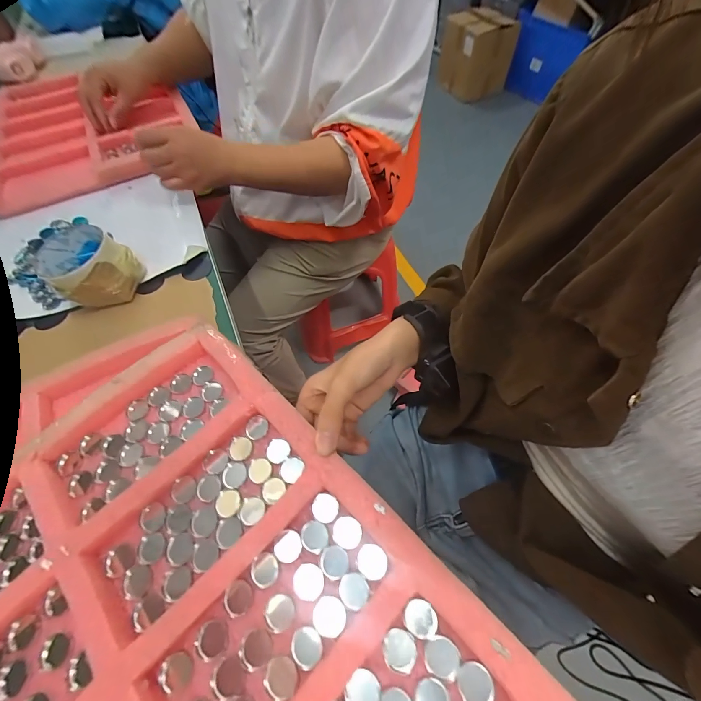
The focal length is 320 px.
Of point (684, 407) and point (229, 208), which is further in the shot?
point (229, 208)

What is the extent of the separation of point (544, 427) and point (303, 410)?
188mm

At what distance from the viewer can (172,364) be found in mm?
288

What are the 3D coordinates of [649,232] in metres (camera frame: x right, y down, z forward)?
(0.132, -0.052, 0.142)

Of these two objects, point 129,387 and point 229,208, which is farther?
point 229,208

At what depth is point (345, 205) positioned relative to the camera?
53.0 cm

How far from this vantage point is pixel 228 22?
52.6 centimetres

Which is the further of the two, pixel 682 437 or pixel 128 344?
pixel 128 344

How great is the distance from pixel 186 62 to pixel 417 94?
0.543 m

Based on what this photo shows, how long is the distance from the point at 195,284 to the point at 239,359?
0.653 ft

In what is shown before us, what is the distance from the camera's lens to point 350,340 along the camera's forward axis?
1.101m

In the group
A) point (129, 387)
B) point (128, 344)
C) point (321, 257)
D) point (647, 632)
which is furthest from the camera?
point (321, 257)

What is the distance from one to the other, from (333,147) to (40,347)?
0.465 m

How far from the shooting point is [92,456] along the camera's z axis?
0.832ft

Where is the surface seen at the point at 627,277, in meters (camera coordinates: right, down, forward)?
(0.130, -0.034, 0.151)

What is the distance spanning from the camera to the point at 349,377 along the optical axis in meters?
0.248

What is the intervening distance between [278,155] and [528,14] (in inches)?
99.40

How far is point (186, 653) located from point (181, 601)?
0.031 m

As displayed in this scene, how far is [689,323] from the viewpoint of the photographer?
0.148 metres

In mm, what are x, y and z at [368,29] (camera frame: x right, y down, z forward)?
(23, -408, 409)

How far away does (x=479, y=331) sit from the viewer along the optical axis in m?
0.249

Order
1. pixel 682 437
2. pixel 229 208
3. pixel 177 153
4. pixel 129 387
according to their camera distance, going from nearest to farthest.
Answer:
1. pixel 682 437
2. pixel 129 387
3. pixel 177 153
4. pixel 229 208

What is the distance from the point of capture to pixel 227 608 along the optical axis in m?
0.198
